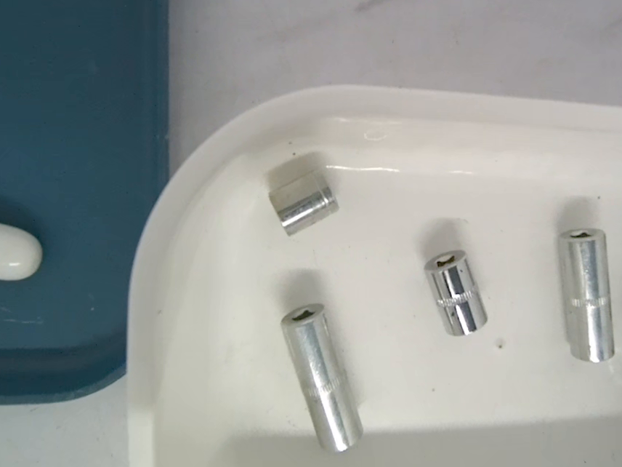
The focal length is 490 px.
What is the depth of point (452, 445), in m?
0.199
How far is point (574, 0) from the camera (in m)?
0.181
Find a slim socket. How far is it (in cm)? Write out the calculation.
Location: (578, 244)
Edge pixels: (580, 229), (591, 361)
Size in the image = √((591 - 580)² + (361 - 229)²) = 132 px
Actual size ≈ 4.9 cm
Distance = focal length × actual size / size in the image = 490 × 4.9 / 132 = 18.2 cm
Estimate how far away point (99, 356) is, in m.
0.159
